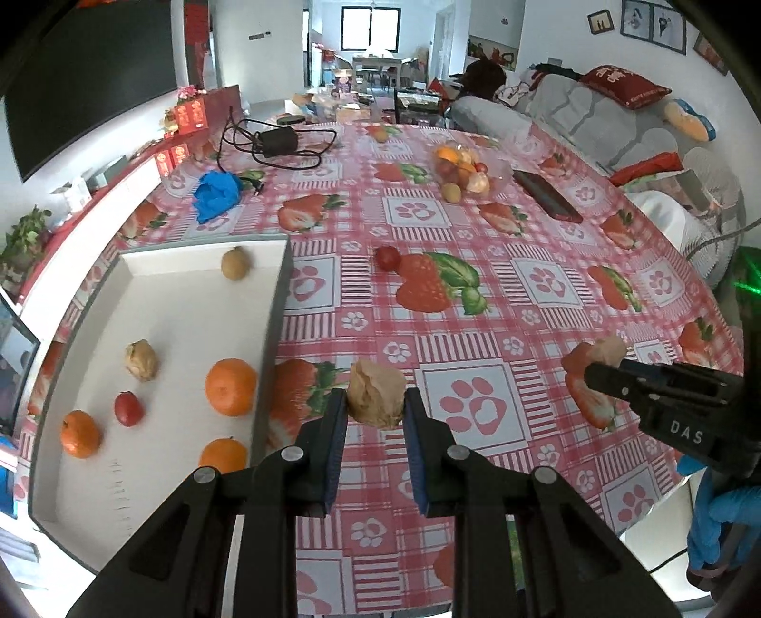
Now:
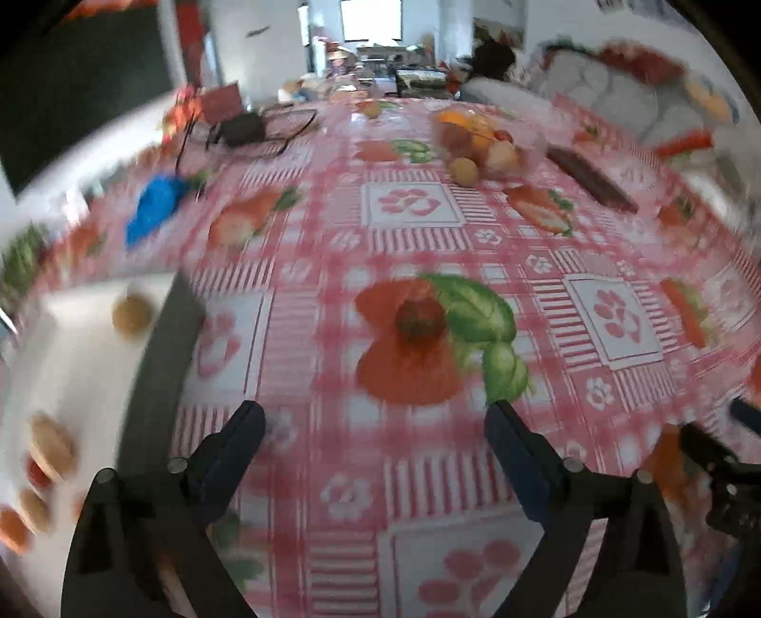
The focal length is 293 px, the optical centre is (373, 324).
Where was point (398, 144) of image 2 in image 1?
[404, 167]
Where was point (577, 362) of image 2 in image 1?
[516, 301]
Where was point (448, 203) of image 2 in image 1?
[440, 213]
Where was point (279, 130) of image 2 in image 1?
[306, 146]
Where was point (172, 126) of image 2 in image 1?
[174, 125]
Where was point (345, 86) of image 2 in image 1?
[349, 104]
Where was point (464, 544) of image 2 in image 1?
[460, 377]
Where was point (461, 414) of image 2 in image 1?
[451, 317]
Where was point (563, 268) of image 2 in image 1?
[512, 254]
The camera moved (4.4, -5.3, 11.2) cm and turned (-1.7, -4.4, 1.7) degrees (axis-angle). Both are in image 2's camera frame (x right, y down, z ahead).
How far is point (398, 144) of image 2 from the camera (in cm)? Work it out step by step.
In image 1: (404, 167)
Lens distortion: too large to triangulate
Depth ≈ 29.4 cm
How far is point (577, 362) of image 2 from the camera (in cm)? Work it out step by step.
In image 1: (516, 301)
Lens distortion: too large to triangulate
Depth ≈ 12.6 cm
